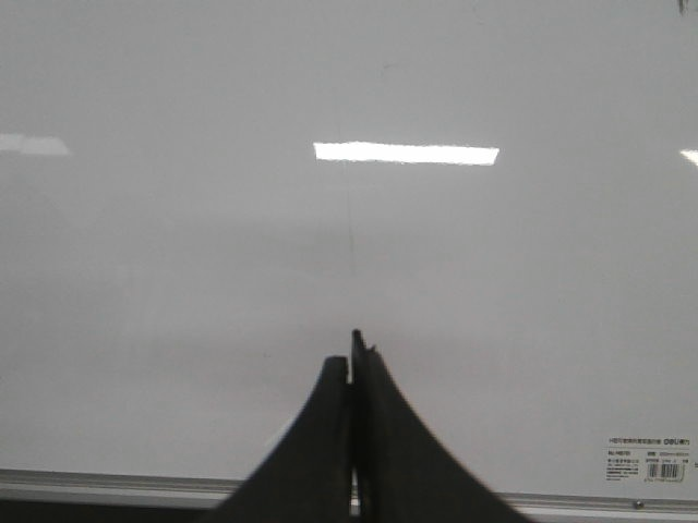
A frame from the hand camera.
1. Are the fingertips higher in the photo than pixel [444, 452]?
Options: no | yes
yes
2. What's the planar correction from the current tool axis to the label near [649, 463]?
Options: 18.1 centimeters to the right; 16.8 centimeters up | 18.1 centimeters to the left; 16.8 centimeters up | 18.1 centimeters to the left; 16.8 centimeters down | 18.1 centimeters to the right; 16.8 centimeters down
18.1 centimeters to the right; 16.8 centimeters down
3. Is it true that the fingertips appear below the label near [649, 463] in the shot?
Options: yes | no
no
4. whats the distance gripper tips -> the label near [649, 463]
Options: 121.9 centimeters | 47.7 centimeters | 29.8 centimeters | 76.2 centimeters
29.8 centimeters
